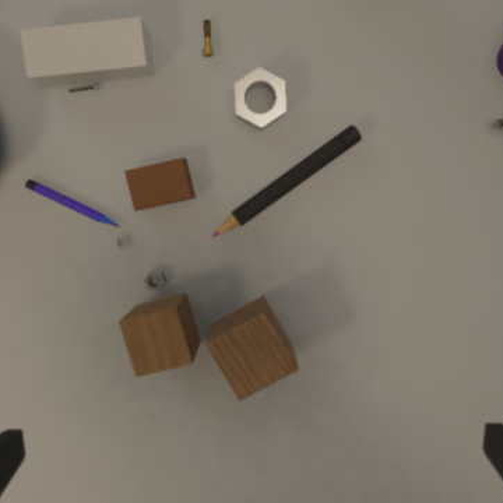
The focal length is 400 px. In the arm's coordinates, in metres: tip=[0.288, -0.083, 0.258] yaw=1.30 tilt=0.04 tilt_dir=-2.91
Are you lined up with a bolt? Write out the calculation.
Bolt: at (207, 39)
Spot straight below the gripper: (254, 258)
Offset right in the picture ≈ -0.034 m
Offset up in the picture ≈ 0.175 m
Picture right, in the arm's axes = (cos(yaw), sin(yaw)) = (cos(1.30), sin(1.30)) = (0.267, 0.964)
Picture up, in the arm's axes = (-sin(yaw), cos(yaw)) = (-0.964, 0.267)
Move = offset right * picture right + offset up * picture up = -0.034 * (0.267, 0.964) + 0.175 * (-0.964, 0.267) = (-0.178, 0.014) m
Goal = tip + move = (0.288, -0.083) + (-0.178, 0.014) = (0.110, -0.069) m
Distance to move = sqrt((-0.178)^2 + 0.014^2) = 0.179 m
Lined up (within 0.02 m)? 0.179 >= 0.02, so no
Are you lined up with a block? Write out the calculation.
Block: at (252, 348)
Spot straight below the gripper: (254, 258)
Offset right in the picture ≈ -0.003 m
Offset up in the picture ≈ -0.061 m
Picture right, in the arm's axes = (cos(yaw), sin(yaw)) = (cos(1.30), sin(1.30)) = (0.267, 0.964)
Picture up, in the arm's axes = (-sin(yaw), cos(yaw)) = (-0.964, 0.267)
Move = offset right * picture right + offset up * picture up = -0.003 * (0.267, 0.964) + (-0.061) * (-0.964, 0.267) = (0.058, -0.019) m
Goal = tip + move = (0.288, -0.083) + (0.058, -0.019) = (0.346, -0.102) m
Distance to move = sqrt(0.058^2 + (-0.019)^2) = 0.061 m
Lined up (within 0.02 m)? 0.061 >= 0.02, so no
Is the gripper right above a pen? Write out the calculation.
Pen: at (69, 201)
Spot straight below the gripper: (254, 258)
Offset right in the picture ≈ -0.154 m
Offset up in the picture ≈ 0.052 m
Picture right, in the arm's axes = (cos(yaw), sin(yaw)) = (cos(1.30), sin(1.30)) = (0.267, 0.964)
Picture up, in the arm's axes = (-sin(yaw), cos(yaw)) = (-0.964, 0.267)
Move = offset right * picture right + offset up * picture up = -0.154 * (0.267, 0.964) + 0.052 * (-0.964, 0.267) = (-0.091, -0.135) m
Goal = tip + move = (0.288, -0.083) + (-0.091, -0.135) = (0.197, -0.218) m
Distance to move = sqrt((-0.091)^2 + (-0.135)^2) = 0.163 m
Lined up (within 0.02 m)? 0.163 >= 0.02, so no
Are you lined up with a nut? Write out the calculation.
Nut: at (150, 284)
Spot straight below the gripper: (254, 258)
Offset right in the picture ≈ -0.091 m
Offset up in the picture ≈ -0.020 m
Picture right, in the arm's axes = (cos(yaw), sin(yaw)) = (cos(1.30), sin(1.30)) = (0.267, 0.964)
Picture up, in the arm's axes = (-sin(yaw), cos(yaw)) = (-0.964, 0.267)
Move = offset right * picture right + offset up * picture up = -0.091 * (0.267, 0.964) + (-0.020) * (-0.964, 0.267) = (-0.005, -0.093) m
Goal = tip + move = (0.288, -0.083) + (-0.005, -0.093) = (0.283, -0.176) m
Distance to move = sqrt((-0.005)^2 + (-0.093)^2) = 0.093 m
Lined up (within 0.02 m)? 0.093 >= 0.02, so no
